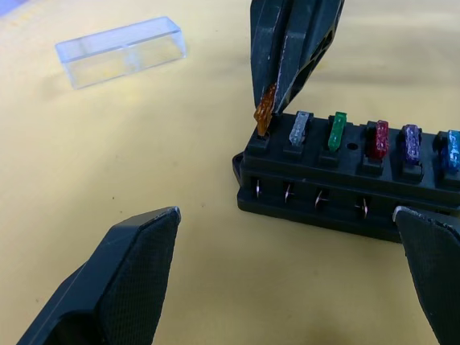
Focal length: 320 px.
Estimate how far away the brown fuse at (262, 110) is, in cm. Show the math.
Real size ≈ 1.8 cm
Edge pixels: (259, 135), (266, 91)
Size in pixels = sqrt((266 - 259)^2 + (135 - 91)^2) = 45 px
Depth = focal length * real size / size in pixels = 320 * 1.8 / 45 = 12.8 cm
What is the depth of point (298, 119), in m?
0.14
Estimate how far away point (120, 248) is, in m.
0.07
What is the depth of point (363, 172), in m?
0.13
